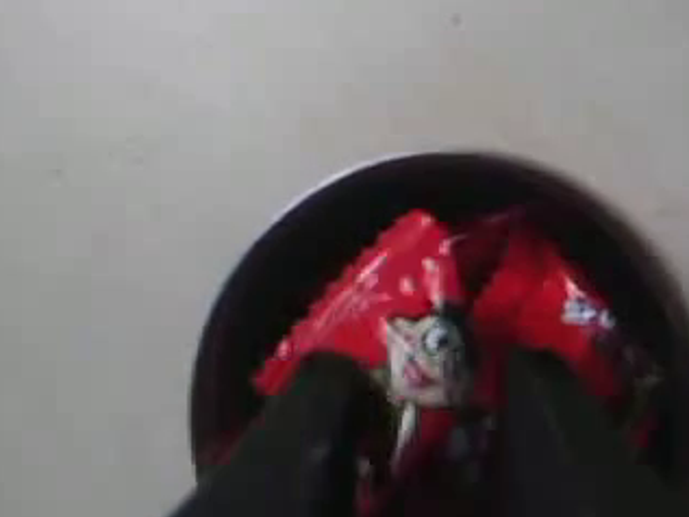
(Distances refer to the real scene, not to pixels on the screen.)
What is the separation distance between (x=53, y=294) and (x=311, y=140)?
0.064m

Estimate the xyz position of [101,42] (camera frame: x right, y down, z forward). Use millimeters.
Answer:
(-53, -48, 238)

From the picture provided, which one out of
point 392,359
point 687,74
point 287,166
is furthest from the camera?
point 287,166

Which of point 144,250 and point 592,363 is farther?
point 144,250

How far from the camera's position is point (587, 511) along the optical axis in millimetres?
85

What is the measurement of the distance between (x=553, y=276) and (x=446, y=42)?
10.5 centimetres

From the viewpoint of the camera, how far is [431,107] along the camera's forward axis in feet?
0.714

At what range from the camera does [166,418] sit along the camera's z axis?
22.8cm

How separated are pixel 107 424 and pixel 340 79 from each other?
8.6 centimetres

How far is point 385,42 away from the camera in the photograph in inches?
8.70

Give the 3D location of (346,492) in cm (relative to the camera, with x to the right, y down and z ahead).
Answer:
(0.0, 2.4, 11.5)

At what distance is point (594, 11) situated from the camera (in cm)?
21.0

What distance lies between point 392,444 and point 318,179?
115 millimetres

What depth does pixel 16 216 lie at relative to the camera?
24.0cm

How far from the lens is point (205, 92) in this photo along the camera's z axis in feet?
0.757

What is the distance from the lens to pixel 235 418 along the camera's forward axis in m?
0.139

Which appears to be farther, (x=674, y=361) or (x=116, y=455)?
(x=116, y=455)

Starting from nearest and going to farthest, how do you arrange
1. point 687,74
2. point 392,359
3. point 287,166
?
point 392,359 → point 687,74 → point 287,166

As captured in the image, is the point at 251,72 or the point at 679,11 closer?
the point at 679,11

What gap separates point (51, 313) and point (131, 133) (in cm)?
4.2

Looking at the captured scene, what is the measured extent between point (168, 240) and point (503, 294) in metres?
0.122

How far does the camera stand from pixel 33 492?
23.5cm

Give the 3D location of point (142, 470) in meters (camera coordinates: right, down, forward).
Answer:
(-0.041, 0.042, 0.229)
